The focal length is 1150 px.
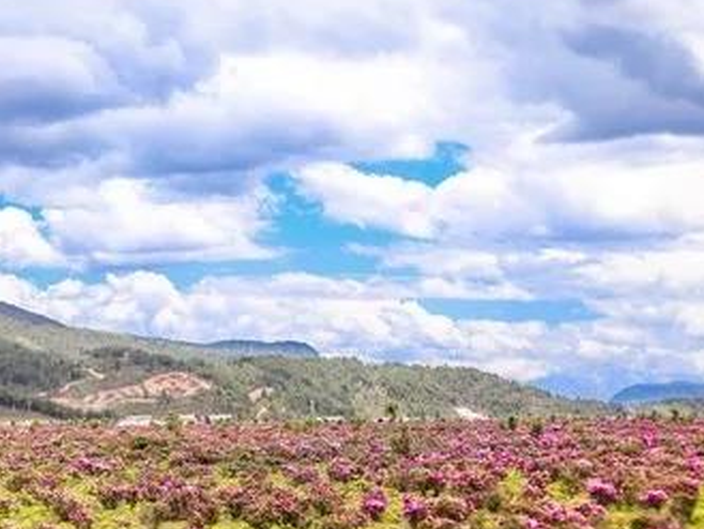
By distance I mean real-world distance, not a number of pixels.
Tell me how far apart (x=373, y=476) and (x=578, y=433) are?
64.4 ft

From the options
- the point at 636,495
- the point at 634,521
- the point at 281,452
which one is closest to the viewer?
the point at 634,521

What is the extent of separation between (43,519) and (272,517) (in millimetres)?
9113

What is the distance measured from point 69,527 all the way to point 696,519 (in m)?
20.5

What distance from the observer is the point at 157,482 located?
1906 inches

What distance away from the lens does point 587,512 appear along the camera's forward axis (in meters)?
35.6

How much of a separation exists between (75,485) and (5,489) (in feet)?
12.5

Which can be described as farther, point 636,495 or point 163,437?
point 163,437

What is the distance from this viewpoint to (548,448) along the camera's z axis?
187 ft

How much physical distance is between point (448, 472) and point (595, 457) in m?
7.44

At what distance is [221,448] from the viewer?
63387 mm

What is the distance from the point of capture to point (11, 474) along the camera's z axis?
52130 mm

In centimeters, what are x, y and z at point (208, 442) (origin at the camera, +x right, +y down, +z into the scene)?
(-856, 1062, 6800)

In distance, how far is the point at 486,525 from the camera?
35826mm

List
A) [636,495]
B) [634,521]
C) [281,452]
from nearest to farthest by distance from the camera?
1. [634,521]
2. [636,495]
3. [281,452]

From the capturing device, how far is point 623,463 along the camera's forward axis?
46.6 m

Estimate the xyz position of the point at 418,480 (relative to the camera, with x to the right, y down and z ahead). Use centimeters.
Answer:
(267, 872, 4581)

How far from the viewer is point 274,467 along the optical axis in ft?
183

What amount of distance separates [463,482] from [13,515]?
17254 mm

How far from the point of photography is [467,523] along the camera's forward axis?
35704mm

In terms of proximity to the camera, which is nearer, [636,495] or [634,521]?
[634,521]

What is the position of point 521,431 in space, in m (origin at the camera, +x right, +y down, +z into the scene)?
(10.56, 10.44, 71.19)
